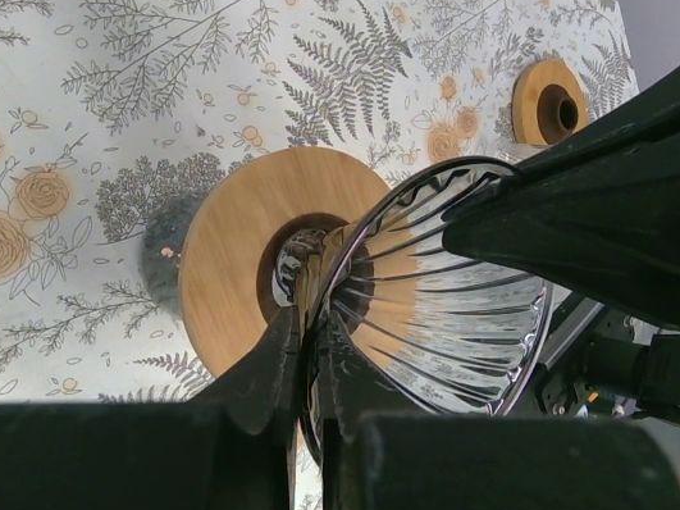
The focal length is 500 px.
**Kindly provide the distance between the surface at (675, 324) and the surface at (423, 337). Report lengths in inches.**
About 3.3 inches apart.

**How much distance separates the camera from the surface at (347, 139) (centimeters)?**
40.6 centimeters.

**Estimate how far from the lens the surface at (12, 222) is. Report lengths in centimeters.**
I'd say 27.2 centimeters.

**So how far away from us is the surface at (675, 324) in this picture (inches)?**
That's 6.1 inches.

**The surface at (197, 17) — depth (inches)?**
The surface at (197, 17) sits about 13.0 inches away.

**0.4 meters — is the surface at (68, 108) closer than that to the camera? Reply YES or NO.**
YES

